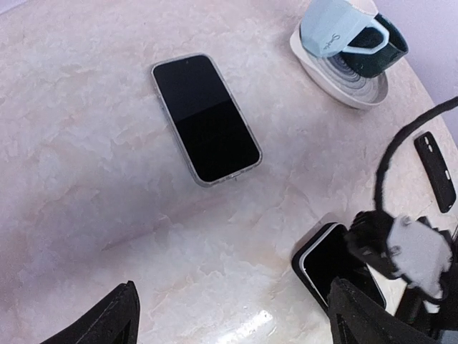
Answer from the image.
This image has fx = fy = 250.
[request] From the camera's perspective, if the gripper moves sideways to knock the dark mug seen at (376, 56) aside, is the gripper side closest to the dark mug seen at (376, 56) its right or left?
[reply] Right
[request] Sweeping the gripper from the image's right edge toward its left edge, which object does it meet first, the dark mug seen at (376, 56) or the dark-screened phone?
[reply] The dark mug
